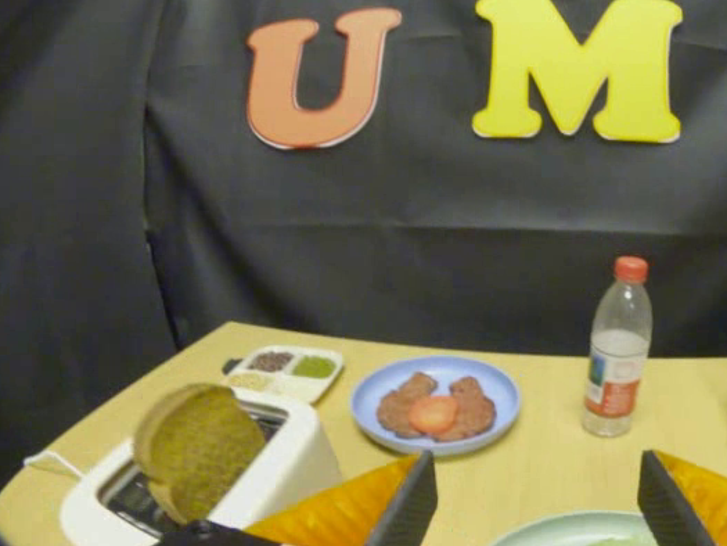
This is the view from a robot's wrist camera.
**How far is the blue plate near (x=375, y=387) located from the spot at pixel (x=324, y=308), in inches?**
I'd say 13.0 inches.

**Along the viewing direction, how far away is the white toaster near (x=285, y=466), in inches?**
Maybe 9.1 inches.

**In this image, is the blue plate near (x=375, y=387) over 30 inches away from the camera?**
nope

**How far back from the lens is the spot at pixel (x=371, y=92), in inches?**
Maybe 28.8 inches.

**Depth-wise, which is further back, the spot at pixel (x=532, y=86) or the spot at pixel (x=513, y=513)?**
I think the spot at pixel (x=532, y=86).

